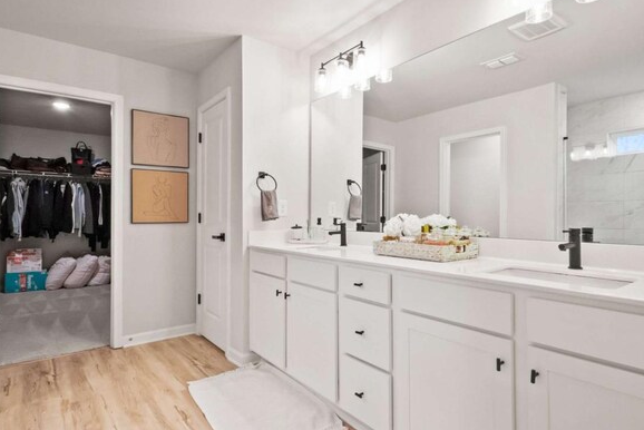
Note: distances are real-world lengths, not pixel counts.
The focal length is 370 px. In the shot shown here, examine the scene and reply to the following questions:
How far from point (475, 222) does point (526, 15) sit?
3.24ft

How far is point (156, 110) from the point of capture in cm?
334

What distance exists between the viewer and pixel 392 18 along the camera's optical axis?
2.34 m

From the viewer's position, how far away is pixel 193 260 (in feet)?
11.5

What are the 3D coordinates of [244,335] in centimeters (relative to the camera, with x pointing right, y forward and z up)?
(-57, 274, -89)

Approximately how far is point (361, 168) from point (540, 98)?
3.91 feet

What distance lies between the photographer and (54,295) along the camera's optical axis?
4879 mm

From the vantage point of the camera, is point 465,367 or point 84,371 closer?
point 465,367

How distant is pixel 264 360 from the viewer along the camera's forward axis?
2.67 meters

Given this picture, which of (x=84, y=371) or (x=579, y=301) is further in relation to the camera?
(x=84, y=371)

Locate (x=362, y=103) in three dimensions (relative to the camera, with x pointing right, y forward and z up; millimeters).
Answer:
(284, 2596, 775)

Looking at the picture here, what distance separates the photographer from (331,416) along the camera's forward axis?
1975 millimetres

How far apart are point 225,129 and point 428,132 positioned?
1.62 m

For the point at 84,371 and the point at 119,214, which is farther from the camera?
the point at 119,214

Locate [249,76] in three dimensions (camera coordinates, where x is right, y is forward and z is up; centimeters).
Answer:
(-54, 280, 102)

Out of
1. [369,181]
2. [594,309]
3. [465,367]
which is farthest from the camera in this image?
[369,181]

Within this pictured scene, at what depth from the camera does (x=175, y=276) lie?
3.41 m

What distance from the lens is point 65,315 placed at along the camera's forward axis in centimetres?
399

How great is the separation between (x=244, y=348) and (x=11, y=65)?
2.64m

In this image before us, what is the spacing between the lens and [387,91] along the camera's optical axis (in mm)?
2405

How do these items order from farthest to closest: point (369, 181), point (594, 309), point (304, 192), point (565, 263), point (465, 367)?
point (304, 192) > point (369, 181) > point (565, 263) > point (465, 367) > point (594, 309)

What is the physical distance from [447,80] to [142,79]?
8.48 feet

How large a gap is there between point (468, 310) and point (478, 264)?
1.35ft
